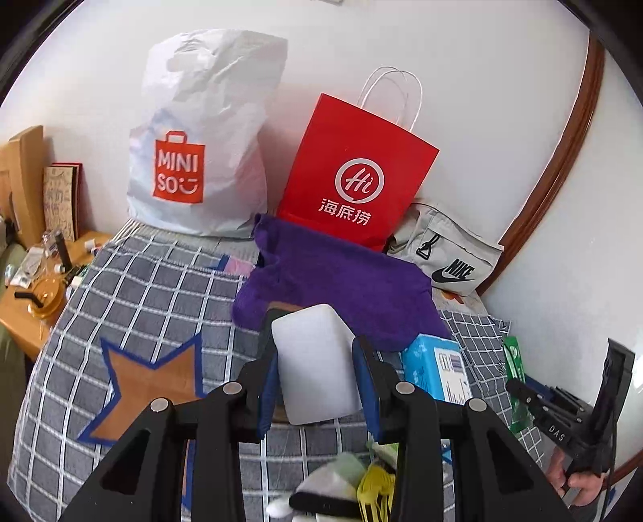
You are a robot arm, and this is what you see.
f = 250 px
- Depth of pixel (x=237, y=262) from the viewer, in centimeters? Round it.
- Looks like 37 cm.
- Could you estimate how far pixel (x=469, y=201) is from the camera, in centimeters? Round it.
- Roughly 57 cm.
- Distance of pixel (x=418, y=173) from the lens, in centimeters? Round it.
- About 38 cm.
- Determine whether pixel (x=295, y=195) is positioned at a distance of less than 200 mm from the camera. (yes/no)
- No.
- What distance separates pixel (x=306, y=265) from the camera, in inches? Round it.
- Pixel (x=306, y=265) sits about 17 in away.
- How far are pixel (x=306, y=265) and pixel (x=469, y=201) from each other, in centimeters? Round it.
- ~50 cm
